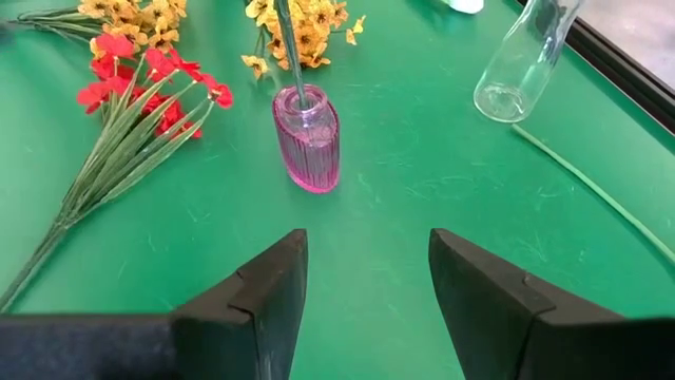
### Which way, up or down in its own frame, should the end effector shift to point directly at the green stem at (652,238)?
Shift down.

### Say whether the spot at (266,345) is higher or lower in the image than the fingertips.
The spot at (266,345) is lower in the image.

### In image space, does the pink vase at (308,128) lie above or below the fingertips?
In the camera image, the pink vase at (308,128) is above the fingertips.

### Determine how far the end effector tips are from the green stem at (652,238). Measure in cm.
29.9 centimeters from the fingertips.

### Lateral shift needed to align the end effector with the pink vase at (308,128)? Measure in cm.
Looks like 3.0 centimeters left.

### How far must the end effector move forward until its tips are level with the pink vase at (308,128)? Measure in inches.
Looks like 5.8 inches.

